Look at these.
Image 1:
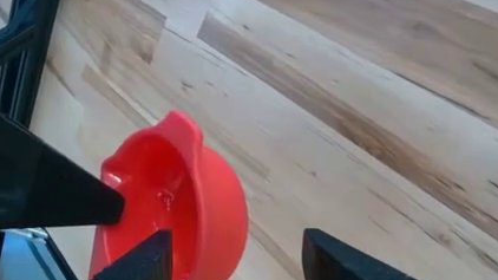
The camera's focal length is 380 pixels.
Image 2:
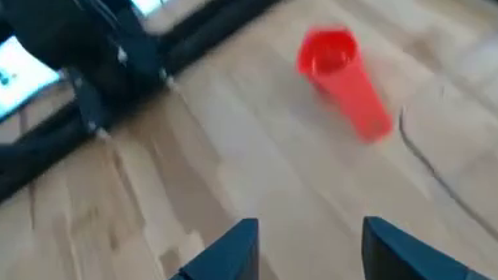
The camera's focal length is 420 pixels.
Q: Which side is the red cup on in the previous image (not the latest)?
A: left
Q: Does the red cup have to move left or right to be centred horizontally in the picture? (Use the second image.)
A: left
